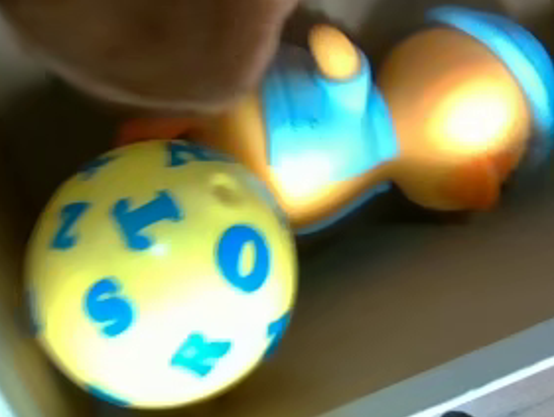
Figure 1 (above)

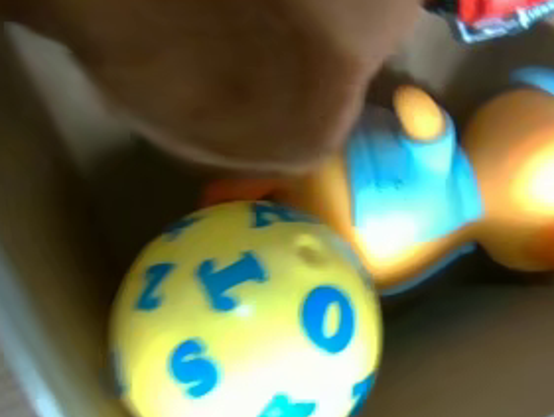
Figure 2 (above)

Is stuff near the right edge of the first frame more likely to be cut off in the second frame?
yes
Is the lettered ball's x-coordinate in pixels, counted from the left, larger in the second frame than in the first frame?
yes
